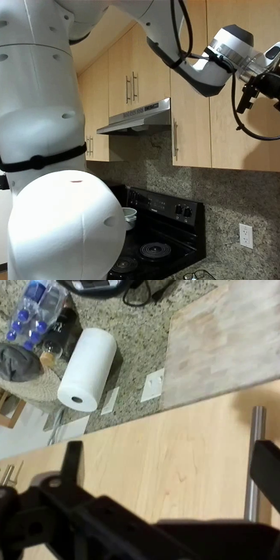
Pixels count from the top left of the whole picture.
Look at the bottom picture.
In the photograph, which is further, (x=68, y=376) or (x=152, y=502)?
(x=68, y=376)

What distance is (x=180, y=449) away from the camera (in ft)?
1.253

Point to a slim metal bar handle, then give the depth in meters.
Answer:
[256,429], 0.284 meters

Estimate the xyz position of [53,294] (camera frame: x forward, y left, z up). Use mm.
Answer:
(1005, 284, 412)

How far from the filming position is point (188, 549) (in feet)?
0.253

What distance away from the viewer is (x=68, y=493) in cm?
10.6

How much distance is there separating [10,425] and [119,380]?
85.2 cm

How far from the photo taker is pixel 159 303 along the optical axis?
3.348ft

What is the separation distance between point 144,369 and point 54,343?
0.336 meters

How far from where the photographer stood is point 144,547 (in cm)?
7.6

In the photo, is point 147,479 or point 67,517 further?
point 147,479

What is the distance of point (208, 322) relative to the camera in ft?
2.945

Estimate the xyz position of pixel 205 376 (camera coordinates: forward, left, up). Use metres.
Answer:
(0.827, -0.167, 0.113)

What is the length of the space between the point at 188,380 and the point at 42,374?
721 mm

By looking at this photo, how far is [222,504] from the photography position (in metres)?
0.303

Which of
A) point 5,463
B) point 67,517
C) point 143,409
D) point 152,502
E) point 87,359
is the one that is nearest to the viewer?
point 67,517

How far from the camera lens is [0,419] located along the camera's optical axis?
67.76 inches

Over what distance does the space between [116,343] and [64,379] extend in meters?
0.281
